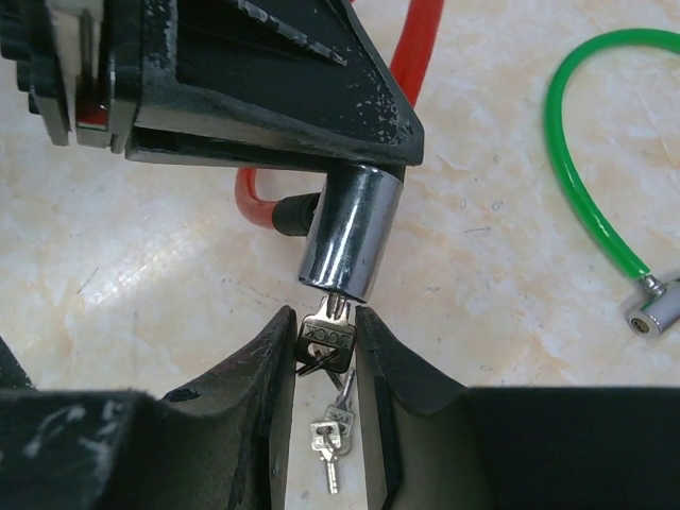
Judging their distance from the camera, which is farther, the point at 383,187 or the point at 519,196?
the point at 519,196

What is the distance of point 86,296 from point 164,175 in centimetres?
9.6

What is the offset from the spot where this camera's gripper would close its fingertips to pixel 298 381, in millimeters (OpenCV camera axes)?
(-22, 57, 111)

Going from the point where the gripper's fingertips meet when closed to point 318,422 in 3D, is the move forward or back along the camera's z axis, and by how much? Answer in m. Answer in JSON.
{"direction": "forward", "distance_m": 0.105}

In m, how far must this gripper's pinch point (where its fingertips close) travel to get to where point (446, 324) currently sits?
0.15

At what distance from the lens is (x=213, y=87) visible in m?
0.09

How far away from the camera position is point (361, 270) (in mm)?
122

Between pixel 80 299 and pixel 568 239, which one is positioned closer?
pixel 80 299

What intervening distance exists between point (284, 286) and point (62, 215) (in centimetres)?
16.0

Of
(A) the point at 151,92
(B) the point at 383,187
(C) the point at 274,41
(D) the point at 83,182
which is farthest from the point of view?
(D) the point at 83,182

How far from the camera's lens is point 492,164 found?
31.2 centimetres

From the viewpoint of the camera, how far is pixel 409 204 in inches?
11.74

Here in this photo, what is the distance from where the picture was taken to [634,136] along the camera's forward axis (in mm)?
327

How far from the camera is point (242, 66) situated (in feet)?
0.30

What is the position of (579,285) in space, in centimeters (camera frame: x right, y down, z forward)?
(16.8, 1.9, 28.9)

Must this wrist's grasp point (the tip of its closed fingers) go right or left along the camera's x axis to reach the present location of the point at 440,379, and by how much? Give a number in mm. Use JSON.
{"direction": "right", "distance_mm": 24}

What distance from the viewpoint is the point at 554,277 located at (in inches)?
11.40

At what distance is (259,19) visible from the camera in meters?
0.09

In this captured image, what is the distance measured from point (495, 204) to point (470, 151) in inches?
1.79

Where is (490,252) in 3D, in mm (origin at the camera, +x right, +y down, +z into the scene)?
(106, -4, 292)

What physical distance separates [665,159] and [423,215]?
0.667 feet

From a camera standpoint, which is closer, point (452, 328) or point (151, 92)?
point (151, 92)

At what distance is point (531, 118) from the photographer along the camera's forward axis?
325mm

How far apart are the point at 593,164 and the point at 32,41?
1.159 feet

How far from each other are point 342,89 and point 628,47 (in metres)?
0.37

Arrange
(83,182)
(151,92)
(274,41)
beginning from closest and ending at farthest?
(151,92)
(274,41)
(83,182)

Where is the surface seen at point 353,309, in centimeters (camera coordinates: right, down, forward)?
(0.5, 1.8, 14.6)
